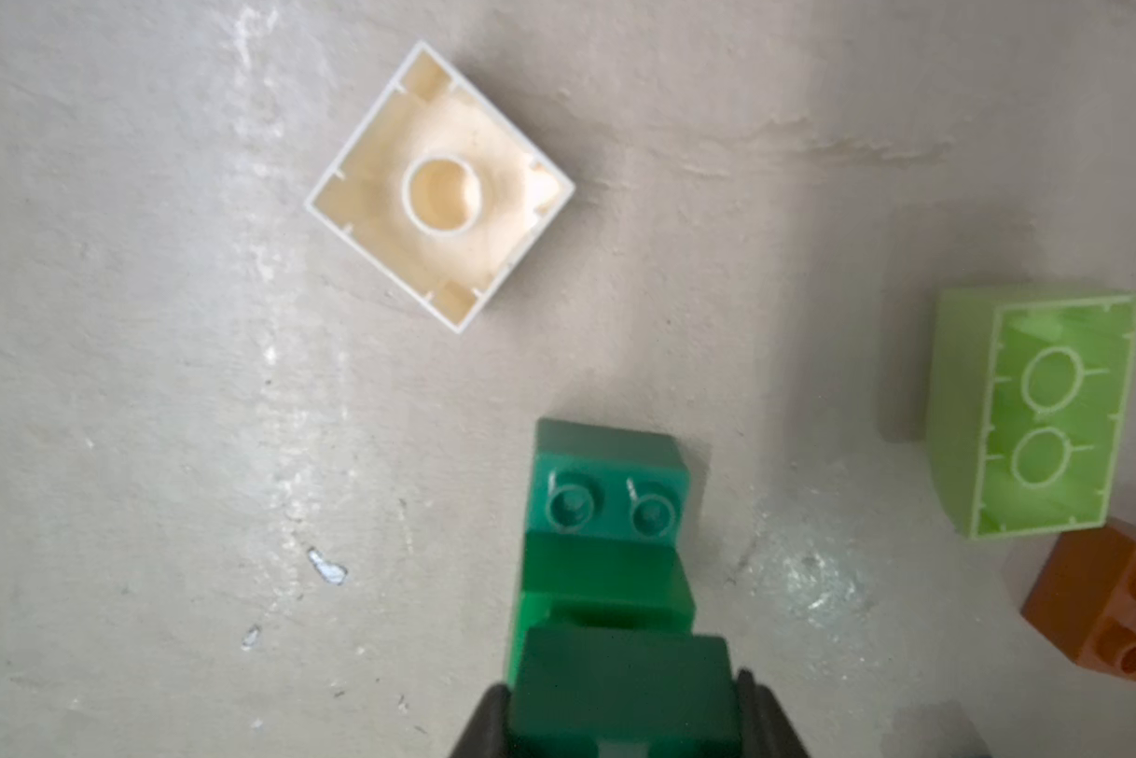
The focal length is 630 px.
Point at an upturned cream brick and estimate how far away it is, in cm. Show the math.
Position in the image: (439, 187)
Opposite edges: (376, 265), (501, 114)
Size in pixels = √((501 − 376)² + (265 − 114)²) = 196 px
Actual size ≈ 3.2 cm
Distance = focal length × actual size ÷ size in pixels = 630 × 3.2 ÷ 196 = 10.3 cm
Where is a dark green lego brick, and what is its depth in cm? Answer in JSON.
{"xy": [624, 697], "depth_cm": 8.8}
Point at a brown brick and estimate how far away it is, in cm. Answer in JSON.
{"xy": [1134, 605], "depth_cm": 15.0}
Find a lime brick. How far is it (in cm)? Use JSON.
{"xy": [1033, 411], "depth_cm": 13.2}
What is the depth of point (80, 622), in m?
0.138
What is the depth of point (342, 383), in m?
0.131
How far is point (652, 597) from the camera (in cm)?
11.2
